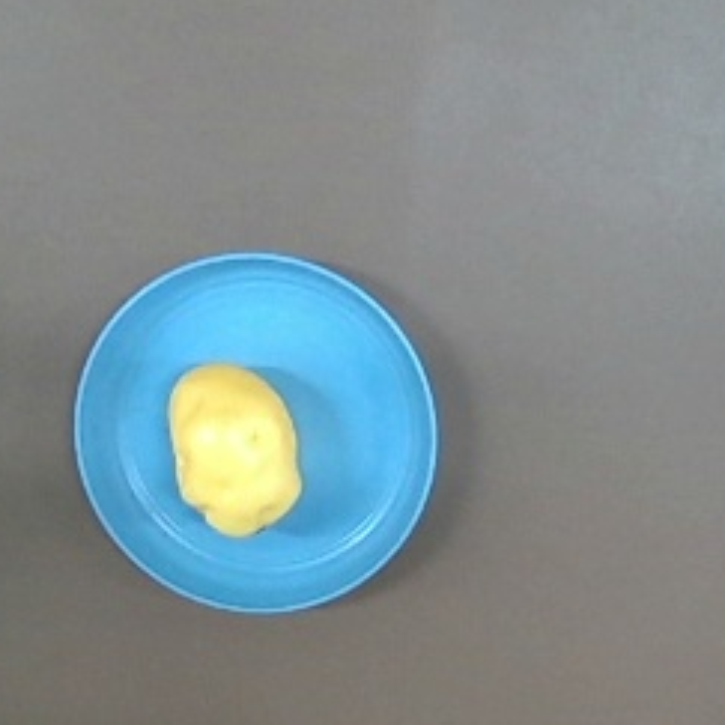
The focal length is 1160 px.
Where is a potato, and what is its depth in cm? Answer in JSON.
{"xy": [237, 443], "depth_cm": 59.4}
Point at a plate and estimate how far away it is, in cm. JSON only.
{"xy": [371, 437], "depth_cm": 63.6}
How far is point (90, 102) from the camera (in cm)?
62.5
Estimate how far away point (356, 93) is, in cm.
61.9
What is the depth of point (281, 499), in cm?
60.9
